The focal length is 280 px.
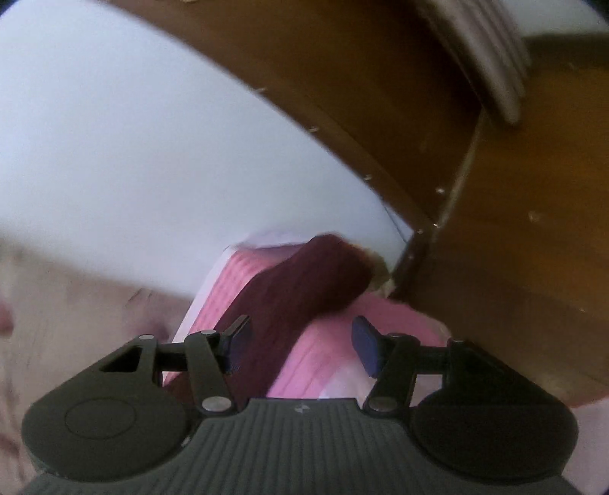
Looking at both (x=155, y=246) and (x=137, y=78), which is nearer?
(x=137, y=78)

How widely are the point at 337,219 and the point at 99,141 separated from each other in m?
0.471

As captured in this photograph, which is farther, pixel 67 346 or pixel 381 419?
pixel 67 346

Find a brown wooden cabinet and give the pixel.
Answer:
(514, 229)

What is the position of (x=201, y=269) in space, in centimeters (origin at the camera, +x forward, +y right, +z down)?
(50.0, -17.9, 2.4)

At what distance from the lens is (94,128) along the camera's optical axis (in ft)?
1.077

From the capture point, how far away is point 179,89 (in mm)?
372

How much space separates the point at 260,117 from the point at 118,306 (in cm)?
43.2

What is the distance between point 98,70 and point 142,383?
0.487 m

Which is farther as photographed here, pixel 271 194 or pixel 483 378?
pixel 271 194

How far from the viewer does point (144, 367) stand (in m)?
0.070

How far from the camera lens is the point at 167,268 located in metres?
0.474

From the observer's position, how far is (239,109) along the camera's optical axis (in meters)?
0.428

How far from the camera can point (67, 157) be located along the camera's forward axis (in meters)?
0.324

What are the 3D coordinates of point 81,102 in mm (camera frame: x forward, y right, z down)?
(299, -344, -243)

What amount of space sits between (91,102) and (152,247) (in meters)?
0.277

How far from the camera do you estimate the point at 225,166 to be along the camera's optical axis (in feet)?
1.498

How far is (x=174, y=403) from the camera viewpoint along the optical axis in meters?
0.056
